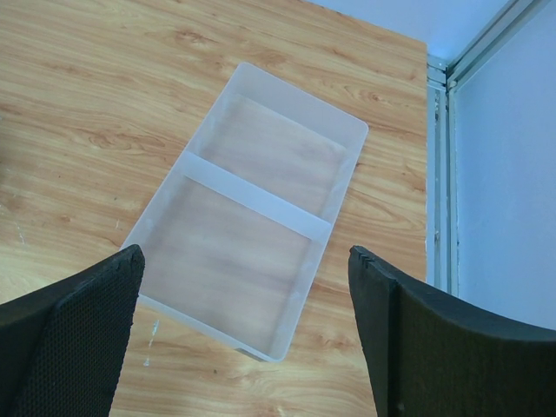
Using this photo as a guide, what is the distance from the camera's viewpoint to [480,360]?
0.063 meters

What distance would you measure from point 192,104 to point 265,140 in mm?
102

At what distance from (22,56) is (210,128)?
0.241 m

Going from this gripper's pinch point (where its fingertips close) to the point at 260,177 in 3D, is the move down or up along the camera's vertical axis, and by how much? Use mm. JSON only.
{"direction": "up", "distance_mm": 56}

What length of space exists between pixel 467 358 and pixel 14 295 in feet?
1.280

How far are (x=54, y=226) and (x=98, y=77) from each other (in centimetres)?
19.4

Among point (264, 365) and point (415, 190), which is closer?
point (264, 365)

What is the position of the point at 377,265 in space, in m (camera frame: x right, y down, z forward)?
(0.032, 0.018, 0.121)

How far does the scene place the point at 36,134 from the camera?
397mm

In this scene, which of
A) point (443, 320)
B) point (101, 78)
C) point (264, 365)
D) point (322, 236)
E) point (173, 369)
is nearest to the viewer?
point (443, 320)

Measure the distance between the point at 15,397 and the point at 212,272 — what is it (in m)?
0.324

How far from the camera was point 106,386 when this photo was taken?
0.365 feet

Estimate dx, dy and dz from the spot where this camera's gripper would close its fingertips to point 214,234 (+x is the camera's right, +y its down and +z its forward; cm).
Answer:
(-5.7, 1.0, 25.8)

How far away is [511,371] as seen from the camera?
5.6 cm

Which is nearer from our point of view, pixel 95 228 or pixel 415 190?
pixel 95 228

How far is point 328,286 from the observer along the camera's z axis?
1.381ft

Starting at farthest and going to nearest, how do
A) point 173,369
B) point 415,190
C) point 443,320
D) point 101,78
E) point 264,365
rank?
1. point 415,190
2. point 101,78
3. point 264,365
4. point 173,369
5. point 443,320

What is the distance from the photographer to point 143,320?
1.170ft

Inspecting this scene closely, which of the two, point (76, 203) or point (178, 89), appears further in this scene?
point (178, 89)

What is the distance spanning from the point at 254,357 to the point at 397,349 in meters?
0.289

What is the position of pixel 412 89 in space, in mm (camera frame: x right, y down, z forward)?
(205, -181, 577)

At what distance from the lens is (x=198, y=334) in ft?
1.199

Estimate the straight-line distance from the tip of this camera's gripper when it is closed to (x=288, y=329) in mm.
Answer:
224

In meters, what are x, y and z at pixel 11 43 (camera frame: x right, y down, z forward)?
(-0.321, -0.199, 0.431)

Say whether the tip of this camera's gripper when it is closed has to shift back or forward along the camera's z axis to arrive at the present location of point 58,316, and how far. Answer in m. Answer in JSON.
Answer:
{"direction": "back", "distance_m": 0.065}

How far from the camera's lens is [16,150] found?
1.261 feet

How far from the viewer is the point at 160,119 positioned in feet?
1.459
